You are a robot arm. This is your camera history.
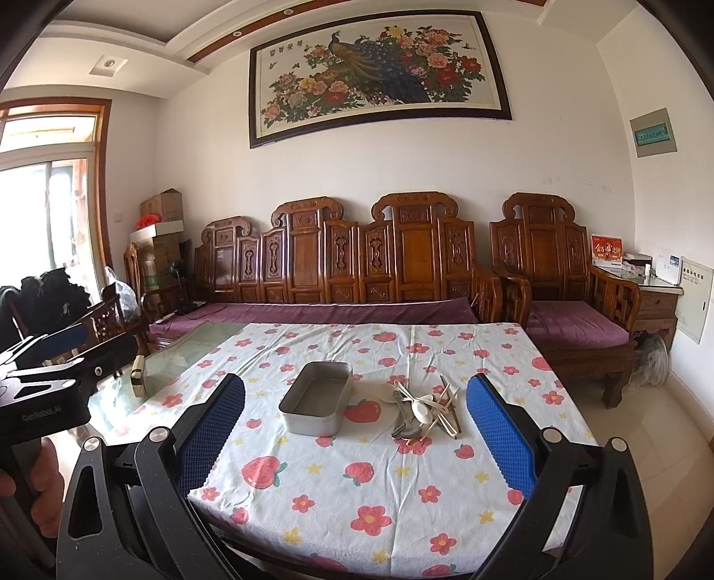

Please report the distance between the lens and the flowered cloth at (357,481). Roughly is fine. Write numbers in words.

thirty-seven centimetres

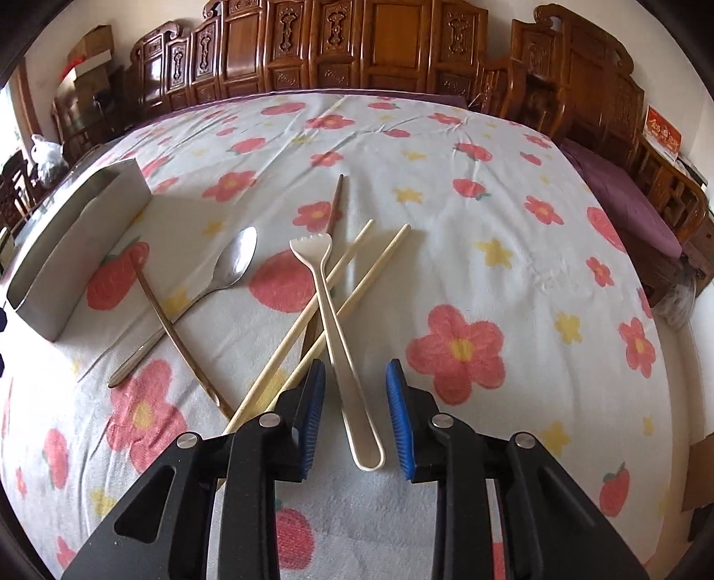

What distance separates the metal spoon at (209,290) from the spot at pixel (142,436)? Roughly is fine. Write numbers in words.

ten centimetres

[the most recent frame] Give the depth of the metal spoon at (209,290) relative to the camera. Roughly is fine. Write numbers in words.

sixteen centimetres

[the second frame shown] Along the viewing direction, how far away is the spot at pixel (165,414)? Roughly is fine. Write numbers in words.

eleven centimetres

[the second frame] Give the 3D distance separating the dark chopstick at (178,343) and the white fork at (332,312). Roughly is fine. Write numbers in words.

ten centimetres

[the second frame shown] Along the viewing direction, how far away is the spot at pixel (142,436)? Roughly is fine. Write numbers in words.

ten centimetres

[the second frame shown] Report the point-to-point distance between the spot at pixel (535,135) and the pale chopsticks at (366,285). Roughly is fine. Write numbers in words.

forty-eight centimetres

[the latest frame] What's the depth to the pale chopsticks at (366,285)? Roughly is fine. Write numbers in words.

sixteen centimetres

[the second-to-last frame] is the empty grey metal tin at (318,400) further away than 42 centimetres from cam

yes

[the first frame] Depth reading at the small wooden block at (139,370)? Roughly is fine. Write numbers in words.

sixty-one centimetres

